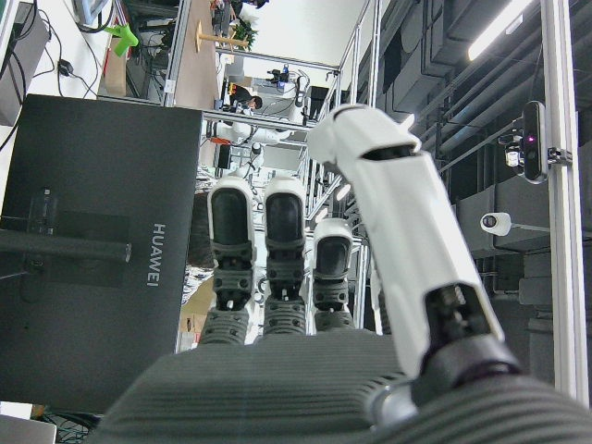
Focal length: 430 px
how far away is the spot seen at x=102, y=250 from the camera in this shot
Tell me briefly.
Somewhere near 65.9 centimeters.
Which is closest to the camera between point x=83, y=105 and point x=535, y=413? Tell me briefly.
Looks like point x=535, y=413.
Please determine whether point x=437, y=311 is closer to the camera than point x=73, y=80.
Yes
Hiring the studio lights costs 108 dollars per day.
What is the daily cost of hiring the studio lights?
108 dollars
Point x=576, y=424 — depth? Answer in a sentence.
It's 7.5 centimeters away.
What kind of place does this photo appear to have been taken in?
A robotics lab or workshop
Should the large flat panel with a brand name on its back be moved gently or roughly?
Gently
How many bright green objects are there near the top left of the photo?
One
